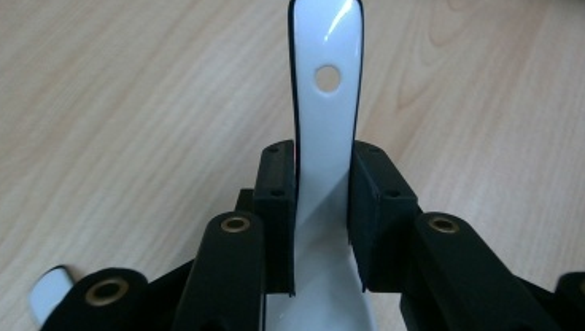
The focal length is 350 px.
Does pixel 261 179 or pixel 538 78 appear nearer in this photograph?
pixel 261 179

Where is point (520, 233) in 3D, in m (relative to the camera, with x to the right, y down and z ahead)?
(0.099, 0.029, 0.151)

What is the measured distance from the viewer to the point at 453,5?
0.20 m

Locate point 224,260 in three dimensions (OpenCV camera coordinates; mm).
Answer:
(-12, 17, 63)

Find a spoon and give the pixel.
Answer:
(328, 88)

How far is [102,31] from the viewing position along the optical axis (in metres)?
0.18

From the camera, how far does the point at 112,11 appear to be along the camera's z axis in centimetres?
18.7

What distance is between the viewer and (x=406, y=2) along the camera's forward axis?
0.645 ft

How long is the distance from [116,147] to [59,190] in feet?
0.10

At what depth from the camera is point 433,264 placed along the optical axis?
0.209 feet

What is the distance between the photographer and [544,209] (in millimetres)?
155

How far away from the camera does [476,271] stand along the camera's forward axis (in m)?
0.06

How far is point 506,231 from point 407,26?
0.12 metres

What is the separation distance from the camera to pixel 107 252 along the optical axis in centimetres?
14.2

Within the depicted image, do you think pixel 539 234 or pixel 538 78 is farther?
pixel 538 78

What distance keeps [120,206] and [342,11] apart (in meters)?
0.12

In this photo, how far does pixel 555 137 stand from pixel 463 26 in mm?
76

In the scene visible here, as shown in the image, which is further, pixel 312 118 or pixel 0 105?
pixel 0 105
